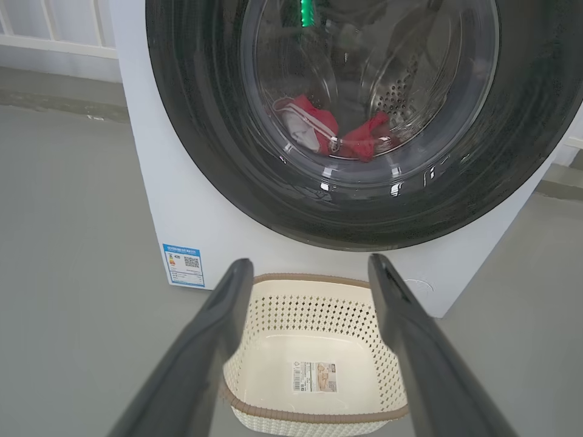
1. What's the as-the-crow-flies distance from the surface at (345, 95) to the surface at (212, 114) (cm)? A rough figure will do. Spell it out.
nineteen centimetres
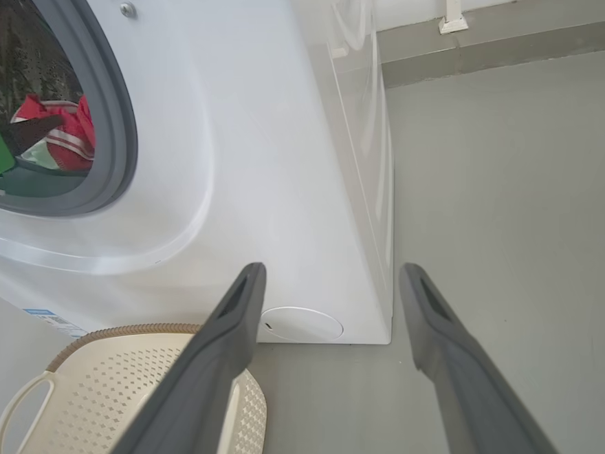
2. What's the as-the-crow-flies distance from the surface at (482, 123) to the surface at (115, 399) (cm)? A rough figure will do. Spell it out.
eighty-one centimetres
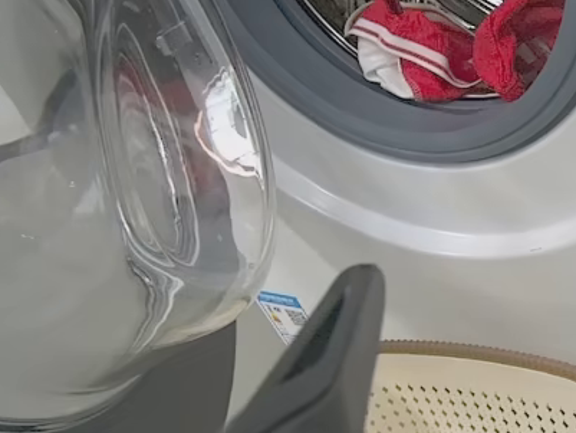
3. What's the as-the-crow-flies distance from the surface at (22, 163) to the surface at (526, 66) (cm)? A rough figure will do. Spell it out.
thirty-two centimetres
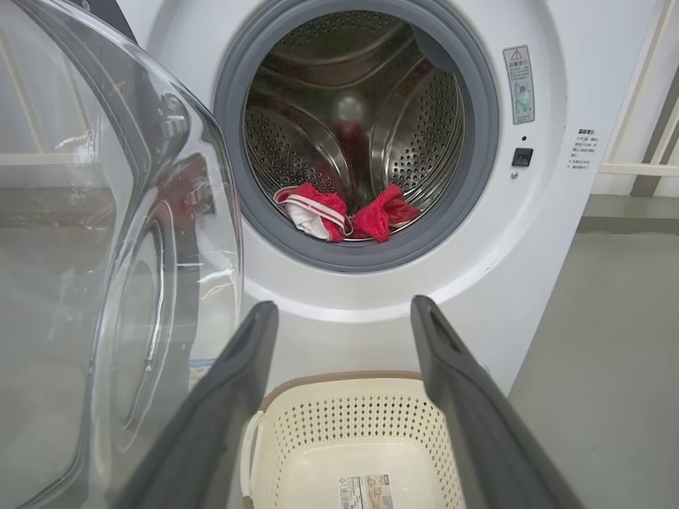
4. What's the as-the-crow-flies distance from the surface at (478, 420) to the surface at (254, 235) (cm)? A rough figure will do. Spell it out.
forty centimetres
